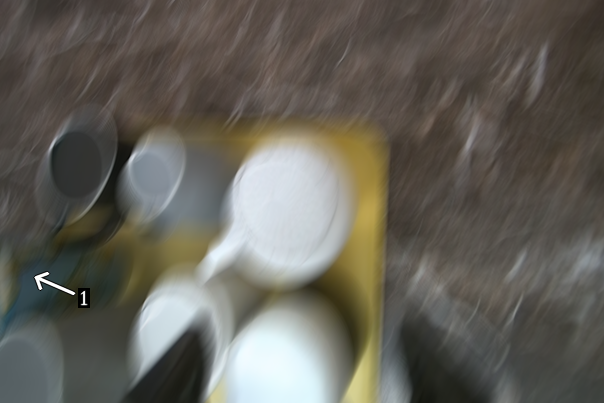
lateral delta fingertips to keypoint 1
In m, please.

left by 0.225 m

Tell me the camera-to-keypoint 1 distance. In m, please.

0.234 m

